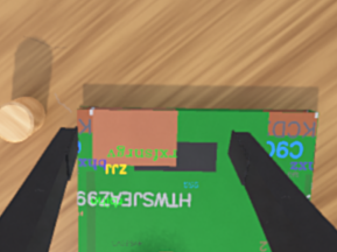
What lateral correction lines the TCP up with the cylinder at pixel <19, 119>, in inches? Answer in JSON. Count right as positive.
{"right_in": -2.9}
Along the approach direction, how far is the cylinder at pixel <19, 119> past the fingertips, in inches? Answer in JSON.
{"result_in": 1.3}
